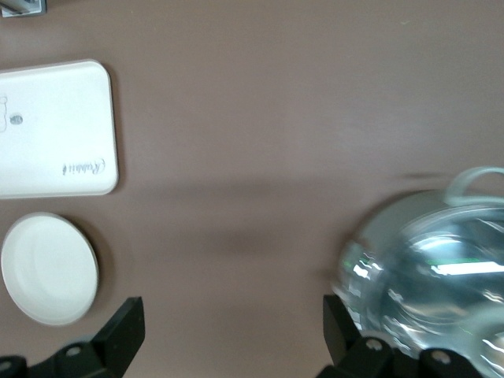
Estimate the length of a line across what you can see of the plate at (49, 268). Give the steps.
Actual span ≈ 20.6 cm
Edges: (49, 213), (49, 325)
Apparent span = 325 − 213 = 112 px
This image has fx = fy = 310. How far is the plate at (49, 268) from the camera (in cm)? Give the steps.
Distance from the camera = focal length × actual span / apparent span = 310 × 20.6 / 112 = 57.0 cm
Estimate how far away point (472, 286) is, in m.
0.351
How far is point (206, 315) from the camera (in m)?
0.502
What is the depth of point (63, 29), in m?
0.498
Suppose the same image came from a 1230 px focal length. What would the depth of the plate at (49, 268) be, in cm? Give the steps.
Distance from the camera = focal length × actual span / apparent span = 1230 × 20.6 / 112 = 226.2 cm
